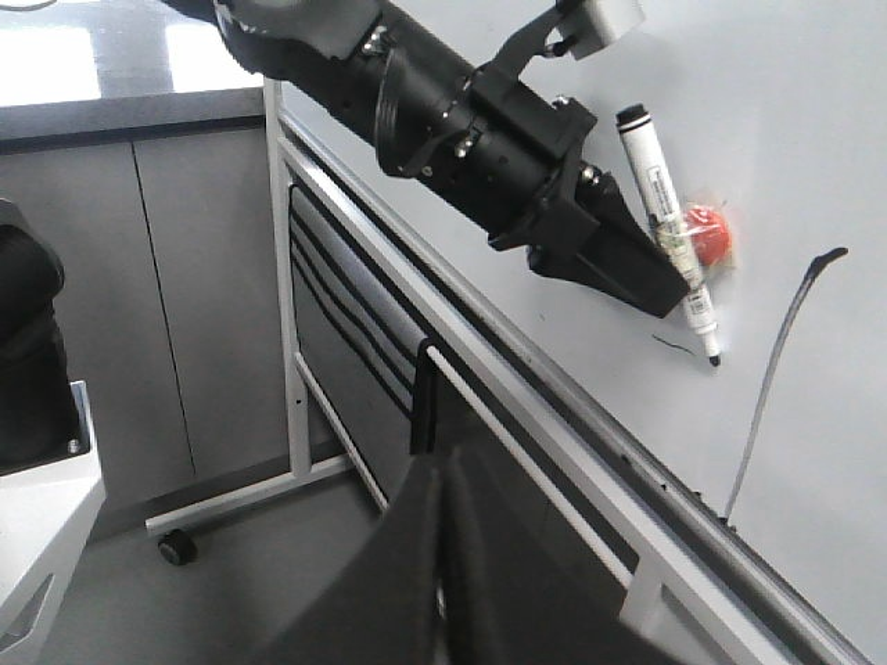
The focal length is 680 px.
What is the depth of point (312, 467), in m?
1.36
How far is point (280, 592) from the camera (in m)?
1.21
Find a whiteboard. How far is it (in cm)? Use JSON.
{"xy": [765, 93], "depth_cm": 28.9}
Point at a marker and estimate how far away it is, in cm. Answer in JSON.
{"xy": [635, 128], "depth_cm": 32.0}
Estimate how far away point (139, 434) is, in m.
1.12
